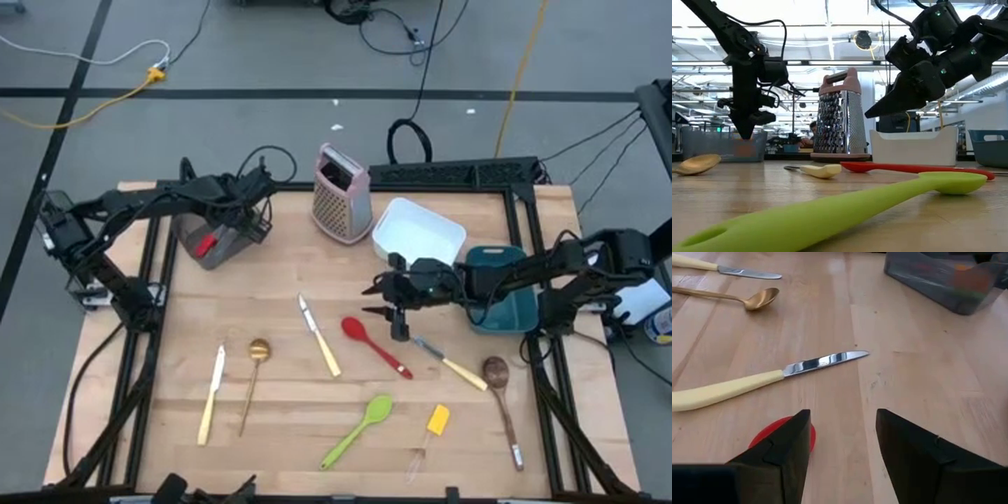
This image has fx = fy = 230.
**Question:** Give the depth of the cream-handled knife located at <728, 390> relative to the camera. Give it in millimetres. Digits only.
**Answer:** 205

**Question:** Give the depth of the spot at pixel <823, 431> relative to the camera. Give it in millimetres. Digits only.
**Answer:** 202

**Question:** Give the depth of the spot at pixel <834, 320> relative to the camera. Give it in millimetres. Digits only.
**Answer:** 313

**Question:** Give the depth of the spot at pixel <901, 289> relative to the camera. Give it in millimetres. Digits only.
**Answer:** 396

**Question:** Give the depth of the spot at pixel <852, 404> relative to the camera. Give it in millimetres. Digits only.
**Answer:** 226

**Question:** Give the depth of the spot at pixel <966, 314> relative to the camera. Give it in millimetres. Digits only.
**Answer:** 367

**Question:** Work out how far the spot at pixel <746, 402> is from the camera's viewpoint. Give it in millimetres. Digits only.
**Answer:** 210

**Question:** So how far away from us is the spot at pixel <743, 305> in this picture? Give it in millimetres. Digits only.
**Answer:** 309

